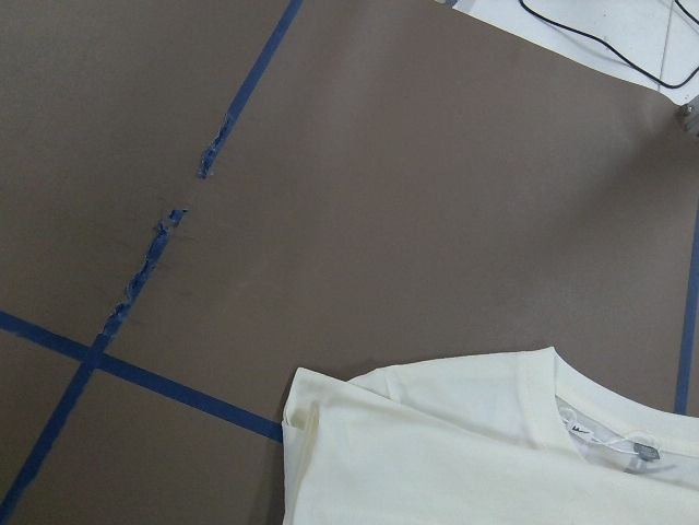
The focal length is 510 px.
From the lens, the point at column 646, row 298 is about 0.402m away.
Between the point at column 625, row 32 and the point at column 322, row 173, the nearer to the camera turns out to be the point at column 322, row 173.
The camera is separated from the point at column 518, row 456 by 0.341m.
